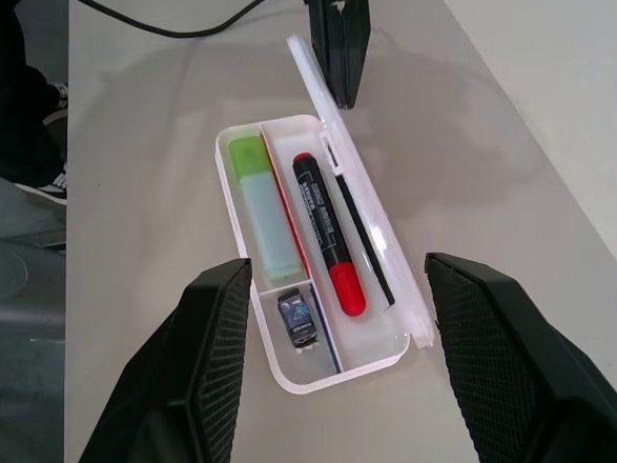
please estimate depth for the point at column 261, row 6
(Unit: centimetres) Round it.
39 cm
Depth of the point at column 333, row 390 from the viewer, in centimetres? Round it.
25 cm
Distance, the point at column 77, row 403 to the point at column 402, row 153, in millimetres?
281 mm
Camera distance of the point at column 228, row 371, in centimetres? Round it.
7 cm
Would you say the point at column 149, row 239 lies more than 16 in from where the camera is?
nope
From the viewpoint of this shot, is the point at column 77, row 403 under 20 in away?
yep
